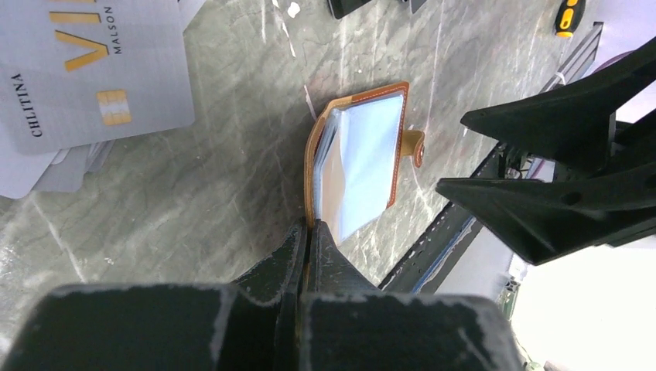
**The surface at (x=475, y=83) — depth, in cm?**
approx. 32.5 centimetres

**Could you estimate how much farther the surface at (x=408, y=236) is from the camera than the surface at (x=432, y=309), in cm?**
approx. 30.5 centimetres

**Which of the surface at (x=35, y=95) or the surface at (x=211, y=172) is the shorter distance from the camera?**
the surface at (x=35, y=95)

